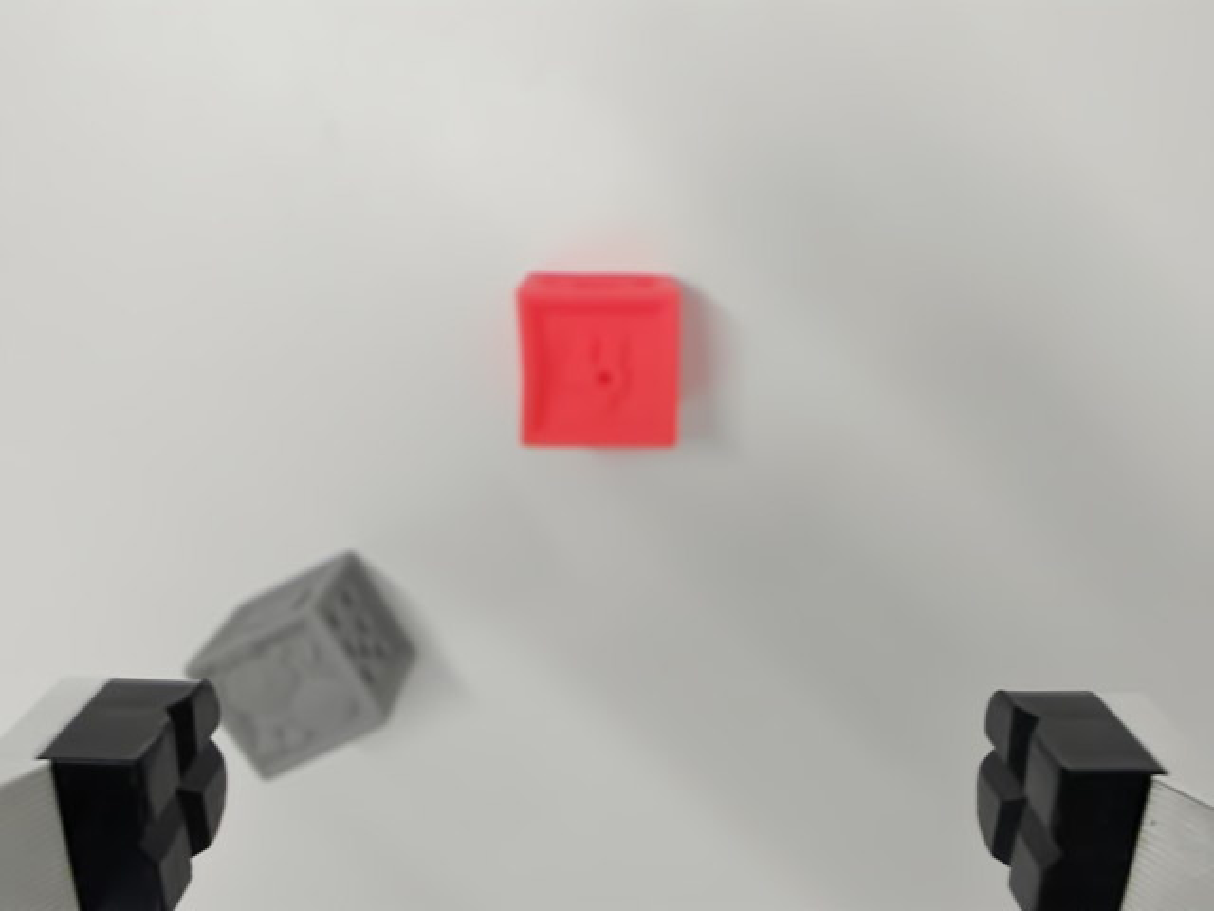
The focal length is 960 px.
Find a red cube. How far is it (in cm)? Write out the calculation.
Location: (600, 333)
Endpoints: (522, 359), (678, 359)
Size in the image = 678 - 522 = 156 px
True size ≈ 5.2 cm
Distance from the camera = focal length · true size / size in the image = 960 · 5.2 / 156 = 32.0 cm
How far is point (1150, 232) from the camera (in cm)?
36.1
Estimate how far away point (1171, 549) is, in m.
0.40
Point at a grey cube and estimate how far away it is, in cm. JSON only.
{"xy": [310, 663], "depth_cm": 35.3}
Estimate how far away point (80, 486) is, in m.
0.39
